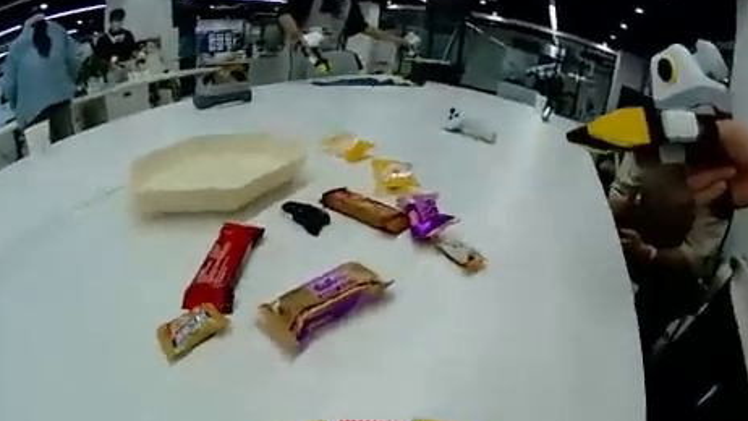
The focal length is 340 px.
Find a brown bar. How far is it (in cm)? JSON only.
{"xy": [365, 209], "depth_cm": 30.8}
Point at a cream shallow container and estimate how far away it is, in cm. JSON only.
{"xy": [216, 170], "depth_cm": 38.9}
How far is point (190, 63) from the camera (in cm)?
308.1
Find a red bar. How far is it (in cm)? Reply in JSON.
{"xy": [224, 264], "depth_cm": 22.5}
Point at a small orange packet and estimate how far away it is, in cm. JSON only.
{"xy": [190, 331], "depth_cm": 18.0}
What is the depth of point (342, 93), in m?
1.022
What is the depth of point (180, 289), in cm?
21.9
